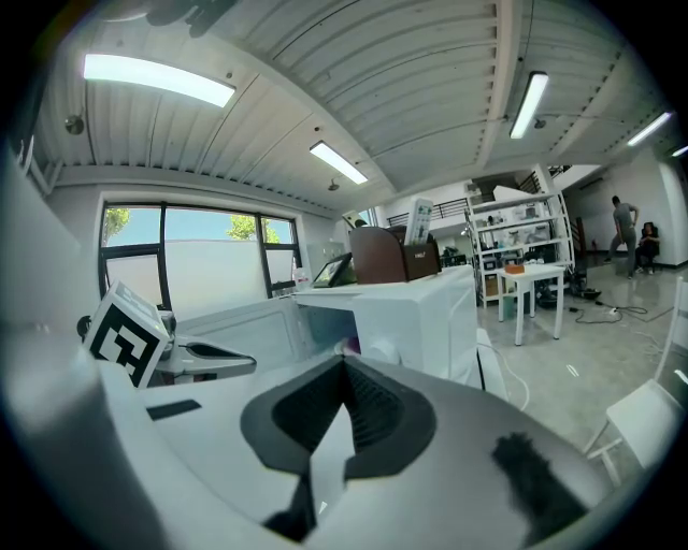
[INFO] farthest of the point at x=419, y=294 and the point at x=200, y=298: The point at x=200, y=298
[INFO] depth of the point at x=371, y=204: 3.33 m
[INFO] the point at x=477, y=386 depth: 0.25 m
